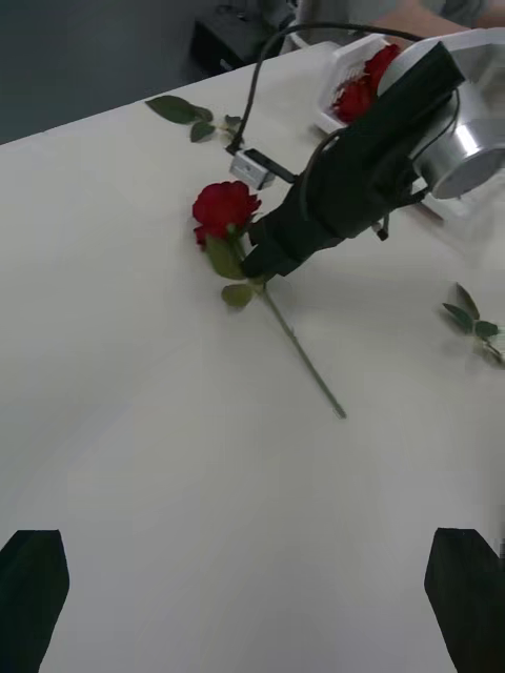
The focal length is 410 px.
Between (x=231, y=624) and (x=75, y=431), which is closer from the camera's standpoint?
(x=231, y=624)

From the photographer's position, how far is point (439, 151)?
1.107 ft

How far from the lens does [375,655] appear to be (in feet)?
1.112

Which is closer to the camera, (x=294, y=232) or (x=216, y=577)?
(x=216, y=577)

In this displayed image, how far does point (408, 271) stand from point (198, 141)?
0.377 meters

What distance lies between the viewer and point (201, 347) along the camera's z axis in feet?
1.424

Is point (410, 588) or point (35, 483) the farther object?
point (410, 588)

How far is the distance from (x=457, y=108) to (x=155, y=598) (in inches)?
17.69

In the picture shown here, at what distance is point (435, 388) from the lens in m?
0.524

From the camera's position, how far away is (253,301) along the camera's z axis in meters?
0.492

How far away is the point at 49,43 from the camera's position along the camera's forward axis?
1.862 meters

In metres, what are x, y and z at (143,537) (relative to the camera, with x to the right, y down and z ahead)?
(-0.084, 0.159, 0.324)

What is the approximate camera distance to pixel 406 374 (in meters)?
0.518

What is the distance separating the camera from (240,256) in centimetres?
50.4

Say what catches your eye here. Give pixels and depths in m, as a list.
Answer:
- bloom (223, 208): 0.479 m

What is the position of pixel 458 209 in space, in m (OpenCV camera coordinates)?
(0.393, -0.241, 0.774)

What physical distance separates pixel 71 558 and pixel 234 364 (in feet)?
0.733

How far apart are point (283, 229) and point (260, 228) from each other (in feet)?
0.105
